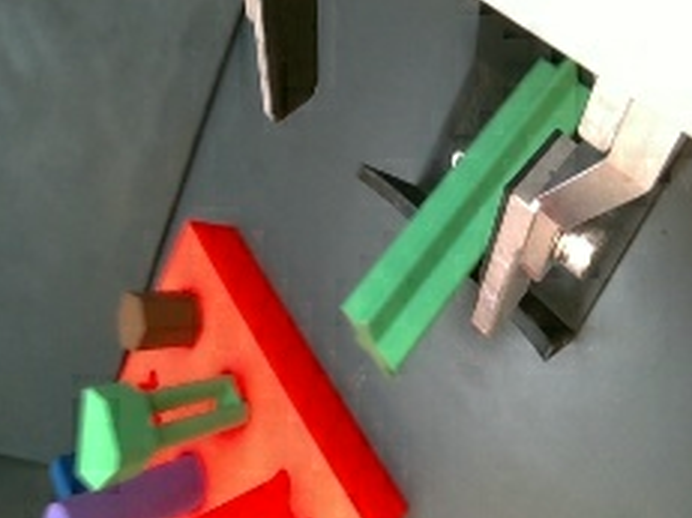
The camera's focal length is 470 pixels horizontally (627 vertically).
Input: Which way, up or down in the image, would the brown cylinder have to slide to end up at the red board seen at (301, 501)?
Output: down
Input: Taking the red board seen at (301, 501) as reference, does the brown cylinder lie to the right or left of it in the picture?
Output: left
